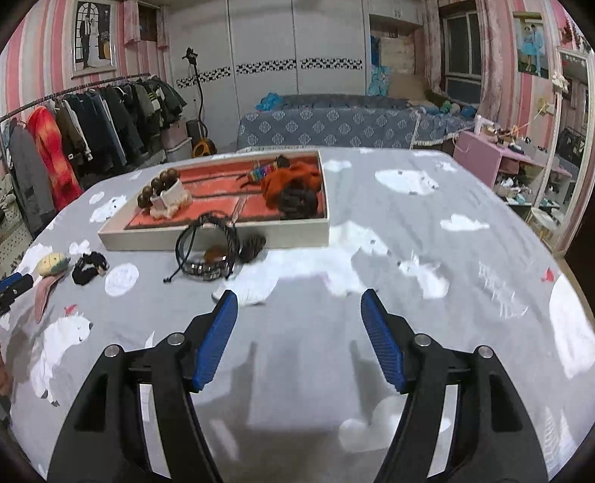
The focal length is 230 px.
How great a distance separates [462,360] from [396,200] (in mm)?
279

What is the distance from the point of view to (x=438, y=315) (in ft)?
0.54

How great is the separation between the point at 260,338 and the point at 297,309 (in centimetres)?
3.9

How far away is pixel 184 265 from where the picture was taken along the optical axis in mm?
225

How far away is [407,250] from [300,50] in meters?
3.54

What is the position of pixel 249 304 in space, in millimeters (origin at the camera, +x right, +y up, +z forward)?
(-42, -55, 195)

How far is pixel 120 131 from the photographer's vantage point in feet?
4.43

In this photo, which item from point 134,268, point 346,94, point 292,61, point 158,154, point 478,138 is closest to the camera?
point 134,268

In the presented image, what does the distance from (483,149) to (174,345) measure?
6.039 ft

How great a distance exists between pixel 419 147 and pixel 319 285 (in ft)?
5.69

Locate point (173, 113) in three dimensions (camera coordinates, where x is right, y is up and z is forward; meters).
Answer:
(-1.392, 1.425, 2.071)

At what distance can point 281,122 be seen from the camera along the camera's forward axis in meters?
1.41

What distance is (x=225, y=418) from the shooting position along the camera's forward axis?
0.381ft

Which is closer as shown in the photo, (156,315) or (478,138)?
(156,315)

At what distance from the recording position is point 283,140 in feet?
4.86

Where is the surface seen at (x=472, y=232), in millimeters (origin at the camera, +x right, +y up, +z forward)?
(225, 10, 239)

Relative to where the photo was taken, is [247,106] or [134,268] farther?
[247,106]

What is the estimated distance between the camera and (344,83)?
2.82m

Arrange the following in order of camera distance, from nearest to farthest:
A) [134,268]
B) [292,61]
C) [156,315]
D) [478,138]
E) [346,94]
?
[156,315] → [134,268] → [478,138] → [292,61] → [346,94]

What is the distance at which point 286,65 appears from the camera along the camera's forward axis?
2652mm

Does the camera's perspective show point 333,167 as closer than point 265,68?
Yes

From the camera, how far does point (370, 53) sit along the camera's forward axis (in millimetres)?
2475

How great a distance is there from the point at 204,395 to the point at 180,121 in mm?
3305
